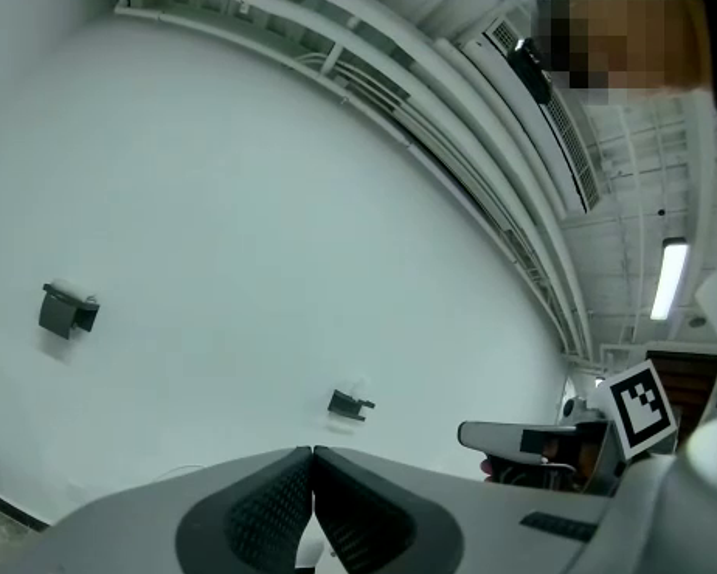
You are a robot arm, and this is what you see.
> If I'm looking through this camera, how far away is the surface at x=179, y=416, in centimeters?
I'd estimate 56.8 cm.
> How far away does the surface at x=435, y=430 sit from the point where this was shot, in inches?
49.2 in, roughly.
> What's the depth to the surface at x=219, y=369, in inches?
It's roughly 26.8 in from the lens.
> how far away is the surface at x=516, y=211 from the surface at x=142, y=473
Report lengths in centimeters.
I'd say 239.9 cm.
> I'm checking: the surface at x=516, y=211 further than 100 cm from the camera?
yes
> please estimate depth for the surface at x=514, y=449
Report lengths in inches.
It's about 5.6 in away.
